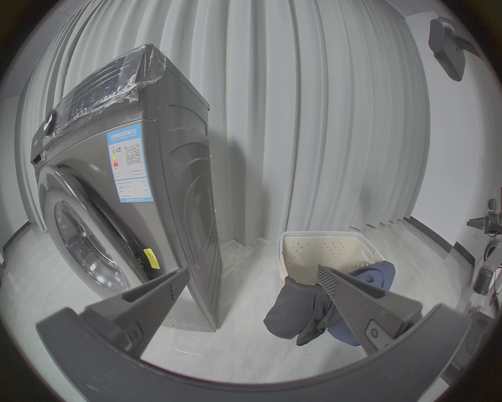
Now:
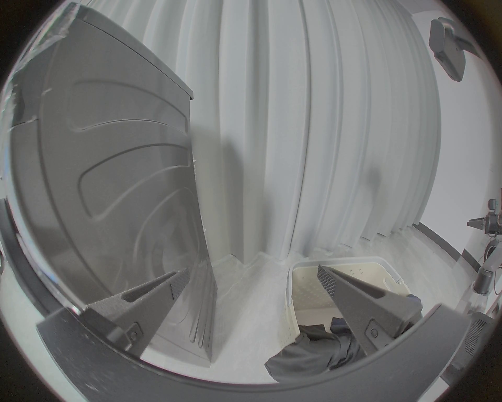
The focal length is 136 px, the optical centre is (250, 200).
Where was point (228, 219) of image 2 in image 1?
[232, 207]
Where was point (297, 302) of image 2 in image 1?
[290, 273]
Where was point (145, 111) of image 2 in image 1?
[190, 122]
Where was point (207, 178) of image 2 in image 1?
[216, 172]
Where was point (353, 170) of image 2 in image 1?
[338, 165]
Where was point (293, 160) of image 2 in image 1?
[285, 157]
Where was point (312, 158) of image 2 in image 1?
[301, 156]
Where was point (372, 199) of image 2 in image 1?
[357, 191]
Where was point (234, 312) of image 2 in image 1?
[237, 285]
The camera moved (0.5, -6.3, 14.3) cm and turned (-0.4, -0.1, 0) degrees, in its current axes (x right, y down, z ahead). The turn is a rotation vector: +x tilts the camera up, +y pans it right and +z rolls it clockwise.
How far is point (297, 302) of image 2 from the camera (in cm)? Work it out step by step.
Same point in image 1: (290, 273)
Lens distortion: too large to triangulate
Depth ~ 46.5 cm
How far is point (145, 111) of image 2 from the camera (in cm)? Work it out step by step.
Same point in image 1: (190, 122)
Lens distortion: too large to triangulate
Depth ~ 14.1 cm
